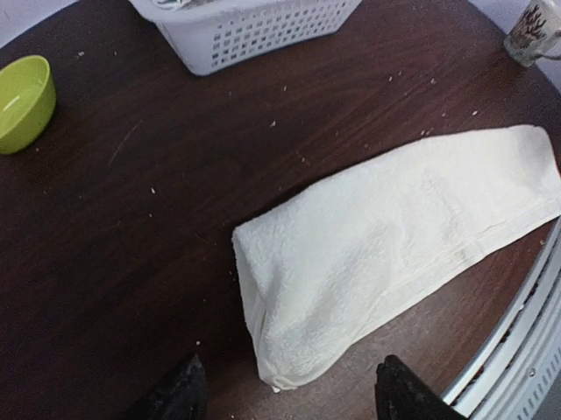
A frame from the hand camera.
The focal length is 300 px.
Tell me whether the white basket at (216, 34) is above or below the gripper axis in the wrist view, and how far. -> up: 5.5 inches
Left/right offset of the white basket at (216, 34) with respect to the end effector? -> left: 2.4 inches
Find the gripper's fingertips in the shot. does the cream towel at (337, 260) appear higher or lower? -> higher
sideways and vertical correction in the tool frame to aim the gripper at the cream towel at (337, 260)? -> right: 1.3 inches, then down: 0.9 inches
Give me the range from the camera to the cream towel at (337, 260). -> 7.9 inches
